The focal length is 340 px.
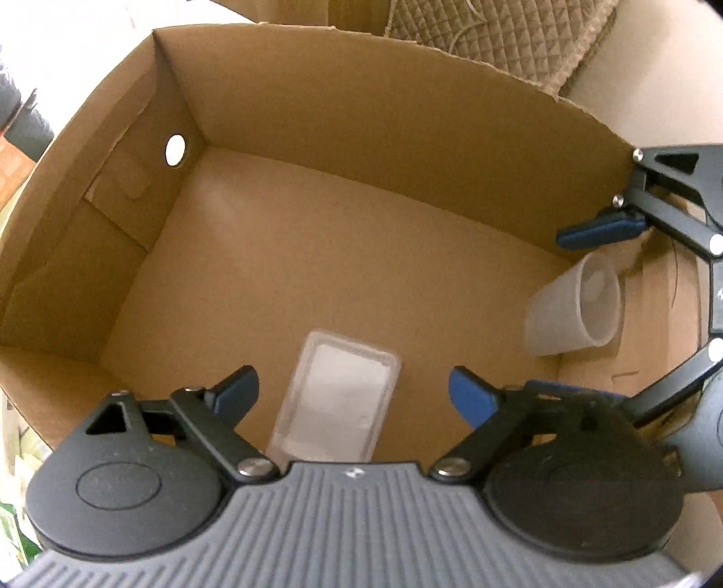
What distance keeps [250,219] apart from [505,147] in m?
0.18

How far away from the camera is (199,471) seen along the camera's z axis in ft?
0.18

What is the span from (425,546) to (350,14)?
35.71 inches

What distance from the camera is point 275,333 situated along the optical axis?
21.4 cm

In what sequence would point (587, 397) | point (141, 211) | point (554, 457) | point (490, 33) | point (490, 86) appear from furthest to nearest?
point (490, 33) > point (141, 211) > point (490, 86) > point (587, 397) > point (554, 457)

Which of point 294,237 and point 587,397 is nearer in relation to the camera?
point 587,397

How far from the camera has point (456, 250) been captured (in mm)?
236

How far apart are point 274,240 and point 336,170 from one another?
0.07m

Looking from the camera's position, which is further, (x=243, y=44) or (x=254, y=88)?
(x=254, y=88)

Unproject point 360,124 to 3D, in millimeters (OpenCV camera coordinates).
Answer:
(4, -108, 202)

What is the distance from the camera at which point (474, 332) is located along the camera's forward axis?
0.22m

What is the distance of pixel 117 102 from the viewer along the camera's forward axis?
0.15 metres

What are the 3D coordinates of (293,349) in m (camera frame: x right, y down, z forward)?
(-0.039, 0.038, 0.211)

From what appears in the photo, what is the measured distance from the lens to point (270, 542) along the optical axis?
0.04 meters

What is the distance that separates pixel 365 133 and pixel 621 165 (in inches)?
6.50

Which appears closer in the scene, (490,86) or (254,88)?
(490,86)

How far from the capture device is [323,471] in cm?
6.0

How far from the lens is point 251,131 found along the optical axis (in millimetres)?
237

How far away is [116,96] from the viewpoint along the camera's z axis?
0.14 m

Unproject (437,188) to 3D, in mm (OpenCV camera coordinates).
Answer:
(60, -74, 232)

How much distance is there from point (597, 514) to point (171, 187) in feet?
0.99

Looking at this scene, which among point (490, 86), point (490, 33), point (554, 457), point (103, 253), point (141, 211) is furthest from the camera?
point (490, 33)

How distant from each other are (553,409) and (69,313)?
26.7 centimetres
